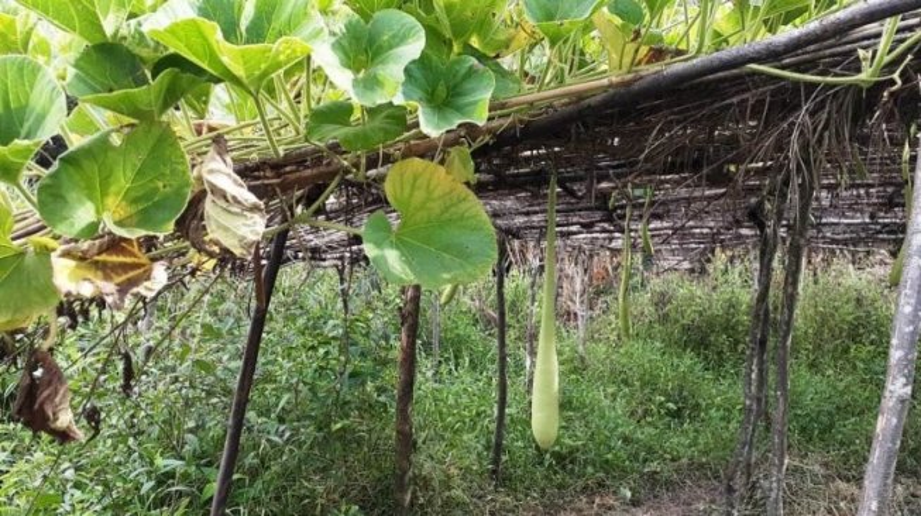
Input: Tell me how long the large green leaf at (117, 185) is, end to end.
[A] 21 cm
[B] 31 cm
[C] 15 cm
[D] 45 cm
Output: [A]
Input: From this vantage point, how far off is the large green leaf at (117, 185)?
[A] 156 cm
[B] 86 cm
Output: [A]
